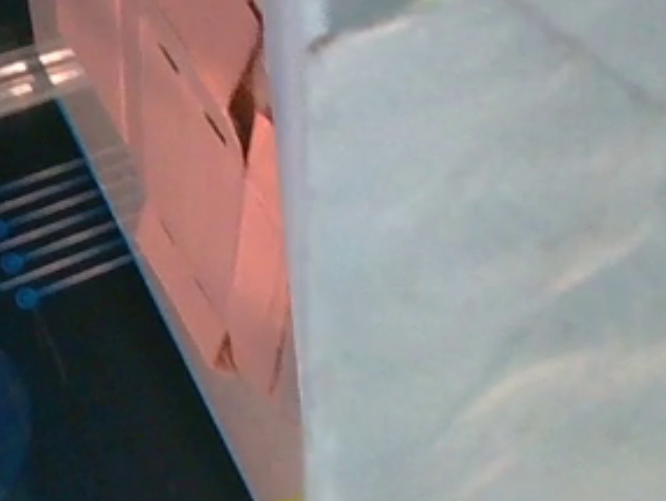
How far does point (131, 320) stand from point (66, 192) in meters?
0.14

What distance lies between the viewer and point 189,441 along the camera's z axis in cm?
76.0

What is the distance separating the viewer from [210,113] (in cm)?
38.7

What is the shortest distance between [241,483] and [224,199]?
396 mm

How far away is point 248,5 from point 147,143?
190 millimetres

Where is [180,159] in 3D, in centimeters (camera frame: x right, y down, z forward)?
(-7.6, -4.5, 45.2)

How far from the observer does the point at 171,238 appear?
0.53 meters

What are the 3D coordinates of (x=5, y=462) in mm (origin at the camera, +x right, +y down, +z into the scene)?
(-259, 167, 727)

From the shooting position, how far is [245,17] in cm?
32.2

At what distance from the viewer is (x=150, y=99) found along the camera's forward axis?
1.522ft

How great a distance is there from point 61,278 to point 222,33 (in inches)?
20.40

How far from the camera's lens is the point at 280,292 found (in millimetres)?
416

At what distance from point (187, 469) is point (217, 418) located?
72 mm

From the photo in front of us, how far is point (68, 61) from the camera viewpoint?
708mm

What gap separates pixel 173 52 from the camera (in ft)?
1.30

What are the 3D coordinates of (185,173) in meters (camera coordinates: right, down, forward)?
(-0.074, -0.039, 0.456)

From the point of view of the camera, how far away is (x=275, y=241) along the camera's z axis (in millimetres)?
388
